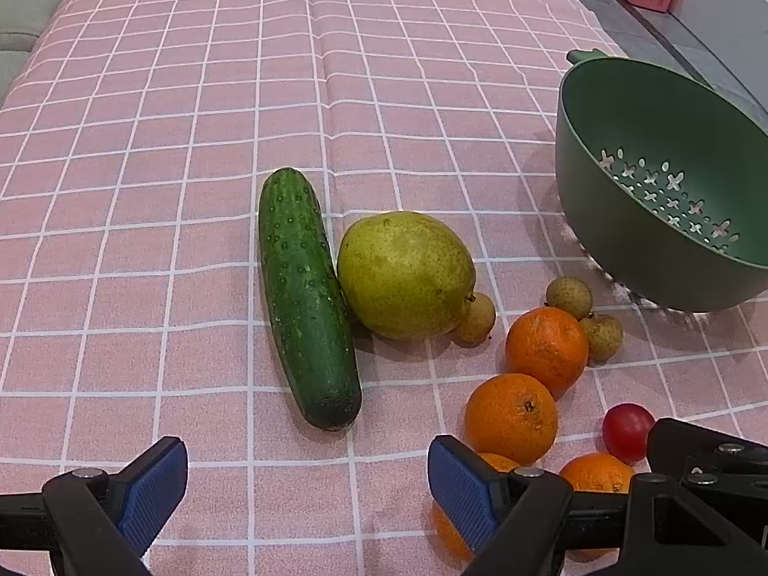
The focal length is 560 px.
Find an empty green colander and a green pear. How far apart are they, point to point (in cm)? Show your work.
Empty green colander: at (756, 141), depth ≈ 30.0 cm
Green pear: at (406, 274), depth ≈ 24.6 cm
Difference across the image ≈ 30.3 cm
Depth difference = 30.0 - 24.6 = 5.4 cm
Distance = sqrt(difference across the image^2 + depth difference^2) = sqrt(30.3^2 + 5.4^2) = 30.8 cm
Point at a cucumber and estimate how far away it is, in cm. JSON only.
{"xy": [307, 298], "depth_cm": 26.4}
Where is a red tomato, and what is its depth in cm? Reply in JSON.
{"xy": [628, 432], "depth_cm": 24.0}
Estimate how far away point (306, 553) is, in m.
0.231
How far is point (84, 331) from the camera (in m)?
0.297
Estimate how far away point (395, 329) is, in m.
0.264
